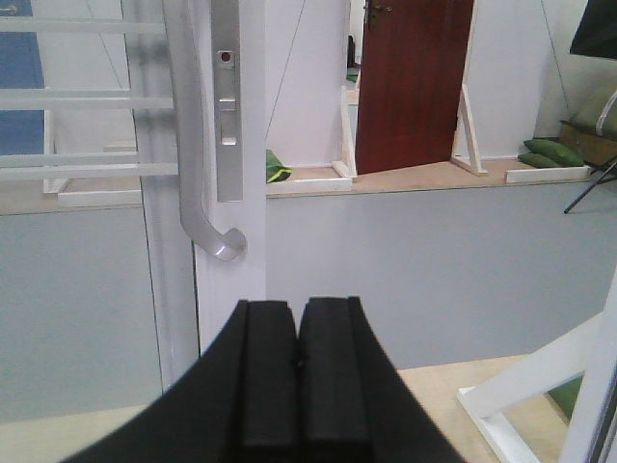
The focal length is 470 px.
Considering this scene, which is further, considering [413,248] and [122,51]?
[413,248]

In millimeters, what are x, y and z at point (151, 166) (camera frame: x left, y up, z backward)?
(146, 47, -477)

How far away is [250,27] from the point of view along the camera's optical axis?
442mm

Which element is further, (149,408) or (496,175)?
(496,175)

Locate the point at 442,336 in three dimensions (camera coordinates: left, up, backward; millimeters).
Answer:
(-489, -415, -1607)

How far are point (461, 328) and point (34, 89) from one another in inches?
60.44

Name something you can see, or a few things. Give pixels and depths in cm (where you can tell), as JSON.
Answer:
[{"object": "handle", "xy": [198, 145], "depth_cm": 42.5}, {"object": "red door", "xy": [415, 81]}]

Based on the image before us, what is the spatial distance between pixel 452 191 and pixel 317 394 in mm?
2985

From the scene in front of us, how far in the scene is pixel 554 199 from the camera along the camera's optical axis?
111.07 inches

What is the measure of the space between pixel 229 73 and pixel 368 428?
0.423m

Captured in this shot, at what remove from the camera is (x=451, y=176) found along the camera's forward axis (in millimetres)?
3141

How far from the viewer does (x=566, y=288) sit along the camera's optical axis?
1900 mm

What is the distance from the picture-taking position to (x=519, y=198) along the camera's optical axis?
9.240 feet

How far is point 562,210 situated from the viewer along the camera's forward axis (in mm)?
2645

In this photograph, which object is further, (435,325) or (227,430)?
(435,325)

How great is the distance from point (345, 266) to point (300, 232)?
0.377 m

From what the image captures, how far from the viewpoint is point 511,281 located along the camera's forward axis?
1.946m

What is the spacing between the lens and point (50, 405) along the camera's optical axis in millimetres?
1151
